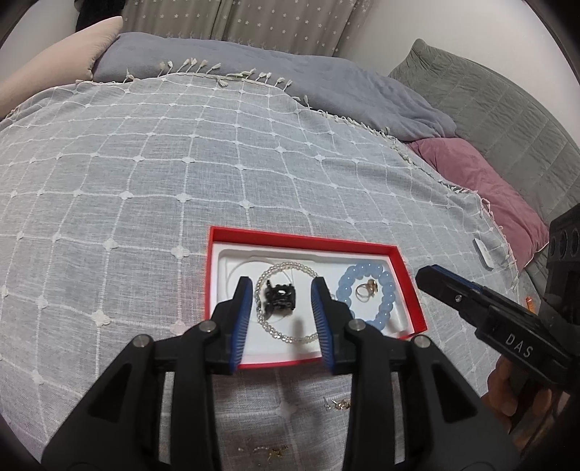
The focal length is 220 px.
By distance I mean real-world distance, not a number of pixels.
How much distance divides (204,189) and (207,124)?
174 mm

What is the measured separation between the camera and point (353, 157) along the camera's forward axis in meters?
0.452

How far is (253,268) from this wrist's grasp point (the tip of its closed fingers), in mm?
37

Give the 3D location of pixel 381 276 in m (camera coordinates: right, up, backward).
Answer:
(0.094, -0.045, -0.191)

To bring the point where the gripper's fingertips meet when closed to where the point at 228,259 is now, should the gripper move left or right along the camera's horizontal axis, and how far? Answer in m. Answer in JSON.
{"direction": "left", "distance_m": 0.037}

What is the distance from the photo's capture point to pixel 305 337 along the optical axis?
0.140 meters

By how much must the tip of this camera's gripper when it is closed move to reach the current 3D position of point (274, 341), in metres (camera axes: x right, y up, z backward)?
(-0.003, -0.039, -0.002)

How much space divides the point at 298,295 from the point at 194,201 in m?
0.149

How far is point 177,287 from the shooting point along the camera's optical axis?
6.52 inches

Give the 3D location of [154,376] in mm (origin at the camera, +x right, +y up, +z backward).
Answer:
(-43, -50, -54)

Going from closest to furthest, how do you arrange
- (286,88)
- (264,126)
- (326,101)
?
(264,126)
(286,88)
(326,101)

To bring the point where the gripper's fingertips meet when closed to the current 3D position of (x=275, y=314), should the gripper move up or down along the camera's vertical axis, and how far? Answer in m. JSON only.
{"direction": "down", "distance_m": 0.024}

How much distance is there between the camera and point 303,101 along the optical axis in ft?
1.825

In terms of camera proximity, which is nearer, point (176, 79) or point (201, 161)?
point (201, 161)

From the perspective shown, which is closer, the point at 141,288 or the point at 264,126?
the point at 141,288

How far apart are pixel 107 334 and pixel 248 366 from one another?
0.118 metres

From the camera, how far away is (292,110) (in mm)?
489

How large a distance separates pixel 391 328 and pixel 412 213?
285 mm

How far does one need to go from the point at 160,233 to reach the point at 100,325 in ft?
0.343

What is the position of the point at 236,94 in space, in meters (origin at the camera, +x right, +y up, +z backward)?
(-0.110, 0.338, -0.480)

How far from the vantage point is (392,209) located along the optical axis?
35.3 centimetres

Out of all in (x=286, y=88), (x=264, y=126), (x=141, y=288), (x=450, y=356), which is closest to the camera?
(x=141, y=288)

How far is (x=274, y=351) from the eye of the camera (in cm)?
12.8

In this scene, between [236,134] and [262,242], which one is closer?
[262,242]

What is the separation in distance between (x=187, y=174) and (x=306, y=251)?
0.175 meters

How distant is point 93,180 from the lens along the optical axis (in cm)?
19.6

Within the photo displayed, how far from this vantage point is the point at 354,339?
0.070 metres
